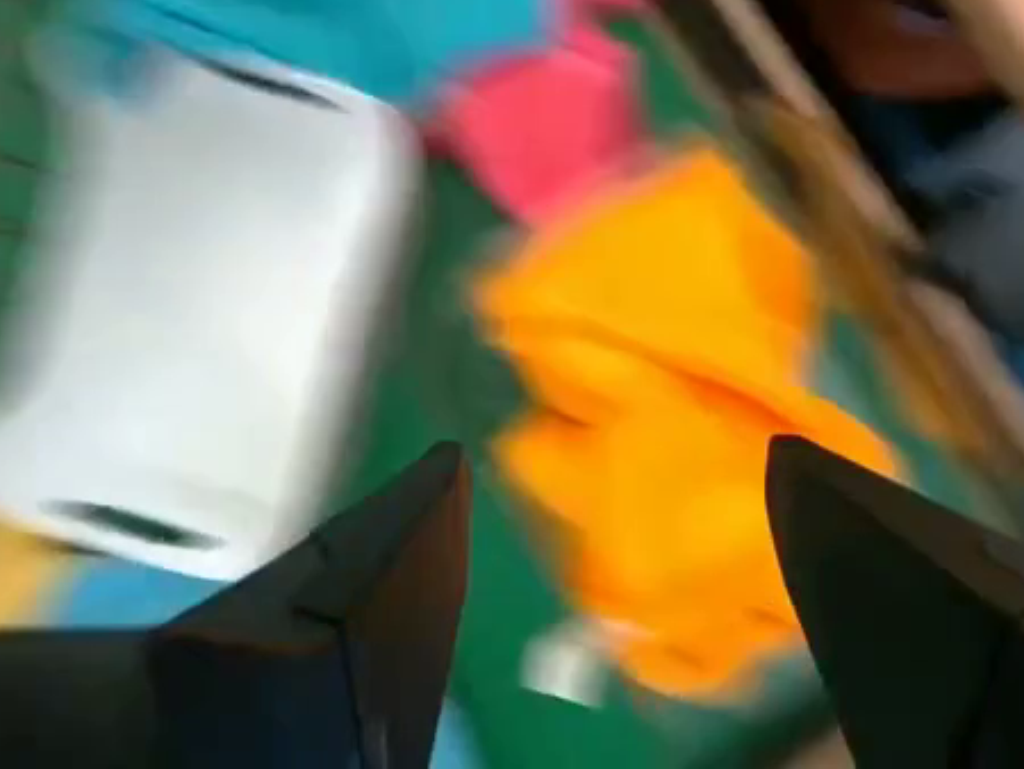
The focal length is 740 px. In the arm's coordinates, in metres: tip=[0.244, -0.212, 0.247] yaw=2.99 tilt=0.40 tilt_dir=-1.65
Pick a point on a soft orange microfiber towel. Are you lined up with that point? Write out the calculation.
Soft orange microfiber towel: pixel (649, 306)
Spot straight below the gripper: (585, 427)
Offset right in the picture ≈ 0.024 m
Offset up in the picture ≈ 0.044 m
Picture right, in the arm's axes = (cos(yaw), sin(yaw)) = (cos(2.99), sin(2.99)) = (-0.989, 0.151)
Picture up, in the arm's axes = (-sin(yaw), cos(yaw)) = (-0.151, -0.989)
Move = offset right · picture right + offset up · picture up = 0.024 · (-0.989, 0.151) + 0.044 · (-0.151, -0.989) = (-0.030, -0.040) m
New position = tip + move = (0.244, -0.212) + (-0.030, -0.040) = (0.214, -0.252) m
Length of the move = √((-0.030)² + (-0.040)²) = 0.050 m
Lined up (within 0.02 m)? 0.050 ≥ 0.02, so no
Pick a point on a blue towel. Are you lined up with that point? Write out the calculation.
Blue towel: pixel (381, 19)
Spot straight below the gripper: (585, 427)
Offset right in the picture ≈ -0.082 m
Offset up in the picture ≈ 0.165 m
Picture right, in the arm's axes = (cos(yaw), sin(yaw)) = (cos(2.99), sin(2.99)) = (-0.989, 0.151)
Picture up, in the arm's axes = (-sin(yaw), cos(yaw)) = (-0.151, -0.989)
Move = offset right · picture right + offset up · picture up = -0.082 · (-0.989, 0.151) + 0.165 · (-0.151, -0.989) = (0.056, -0.176) m
New position = tip + move = (0.244, -0.212) + (0.056, -0.176) = (0.300, -0.388) m
Length of the move = √(0.056² + (-0.176)²) = 0.185 m
Lined up (within 0.02 m)? 0.185 ≥ 0.02, so no
